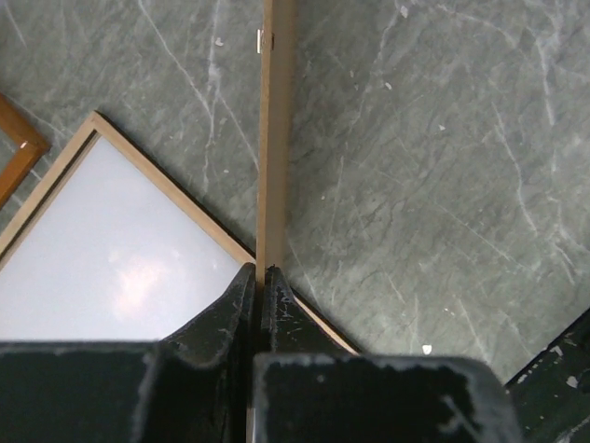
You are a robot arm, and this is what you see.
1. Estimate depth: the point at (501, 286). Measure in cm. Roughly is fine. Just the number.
39
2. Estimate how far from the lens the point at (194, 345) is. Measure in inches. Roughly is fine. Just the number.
3
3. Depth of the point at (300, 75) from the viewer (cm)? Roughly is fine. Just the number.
42
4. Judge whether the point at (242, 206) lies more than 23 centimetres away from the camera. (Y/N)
Y
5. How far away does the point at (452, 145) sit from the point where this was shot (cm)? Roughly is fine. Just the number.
40
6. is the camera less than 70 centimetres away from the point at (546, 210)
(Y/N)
Y
